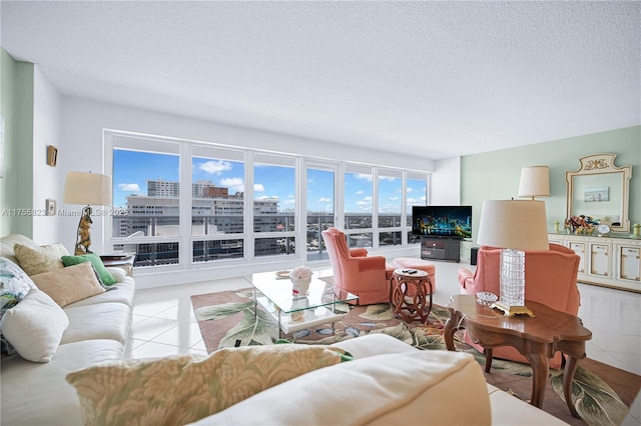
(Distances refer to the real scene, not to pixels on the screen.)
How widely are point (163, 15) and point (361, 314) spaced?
3.26 meters

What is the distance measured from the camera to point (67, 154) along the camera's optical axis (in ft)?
11.7

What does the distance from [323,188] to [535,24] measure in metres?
4.25

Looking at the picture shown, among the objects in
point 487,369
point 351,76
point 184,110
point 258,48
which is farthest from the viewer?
point 184,110

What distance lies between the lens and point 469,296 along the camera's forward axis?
2.01 m

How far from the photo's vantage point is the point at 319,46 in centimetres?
239

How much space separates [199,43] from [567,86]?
12.7ft

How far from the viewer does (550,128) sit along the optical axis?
181 inches

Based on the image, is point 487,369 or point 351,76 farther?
point 351,76

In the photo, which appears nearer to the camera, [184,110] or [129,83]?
[129,83]

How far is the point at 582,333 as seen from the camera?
1414 mm

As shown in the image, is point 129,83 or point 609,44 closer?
point 609,44

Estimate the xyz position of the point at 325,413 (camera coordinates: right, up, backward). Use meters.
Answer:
(0.01, -0.34, -0.47)

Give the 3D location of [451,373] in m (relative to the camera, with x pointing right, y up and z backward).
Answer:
(0.26, -0.32, -0.56)

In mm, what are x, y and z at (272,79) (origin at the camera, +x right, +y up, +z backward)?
(-518, 1455, -2998)

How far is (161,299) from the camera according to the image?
3.55 metres

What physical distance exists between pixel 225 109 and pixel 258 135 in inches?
40.5

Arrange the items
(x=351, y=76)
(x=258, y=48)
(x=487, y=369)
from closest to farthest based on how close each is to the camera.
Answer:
(x=487, y=369) < (x=258, y=48) < (x=351, y=76)

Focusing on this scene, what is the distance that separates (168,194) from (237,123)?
1590 millimetres

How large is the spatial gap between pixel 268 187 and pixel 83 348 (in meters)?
4.04

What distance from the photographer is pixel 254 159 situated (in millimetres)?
5066

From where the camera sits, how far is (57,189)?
3438 mm

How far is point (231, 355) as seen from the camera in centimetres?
70
